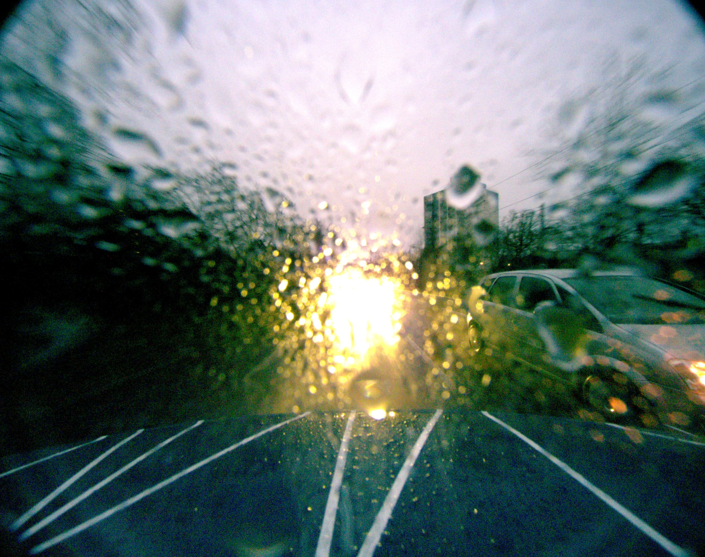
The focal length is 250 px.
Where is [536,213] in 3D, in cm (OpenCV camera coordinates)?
(2967, -1044, 4106)

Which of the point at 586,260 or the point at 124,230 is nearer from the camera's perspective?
the point at 124,230

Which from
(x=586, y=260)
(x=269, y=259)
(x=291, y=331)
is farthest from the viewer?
(x=586, y=260)

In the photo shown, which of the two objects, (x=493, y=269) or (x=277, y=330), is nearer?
(x=277, y=330)

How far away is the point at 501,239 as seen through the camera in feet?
152

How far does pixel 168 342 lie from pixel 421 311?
9357 mm

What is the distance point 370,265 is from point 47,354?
64865 mm

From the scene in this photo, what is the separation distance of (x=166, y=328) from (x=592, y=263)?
42256mm

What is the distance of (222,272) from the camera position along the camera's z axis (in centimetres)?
1666

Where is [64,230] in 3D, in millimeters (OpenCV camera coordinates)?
(-4286, -712, 3836)

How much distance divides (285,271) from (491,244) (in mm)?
38160

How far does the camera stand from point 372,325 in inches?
349

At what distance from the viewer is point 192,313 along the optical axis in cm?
920

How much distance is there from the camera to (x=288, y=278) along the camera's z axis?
87.7ft

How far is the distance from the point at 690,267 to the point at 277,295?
37969 mm

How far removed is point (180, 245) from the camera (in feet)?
43.6

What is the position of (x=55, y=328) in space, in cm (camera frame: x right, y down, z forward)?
(-405, 69, 349)

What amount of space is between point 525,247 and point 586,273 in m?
10.9

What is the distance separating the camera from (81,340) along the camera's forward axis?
3.55 meters

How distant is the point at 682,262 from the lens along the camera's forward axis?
25366 millimetres

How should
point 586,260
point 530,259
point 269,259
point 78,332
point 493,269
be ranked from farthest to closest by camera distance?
point 493,269 > point 530,259 > point 586,260 > point 269,259 > point 78,332

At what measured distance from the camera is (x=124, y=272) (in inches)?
383

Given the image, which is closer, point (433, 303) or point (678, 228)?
point (433, 303)
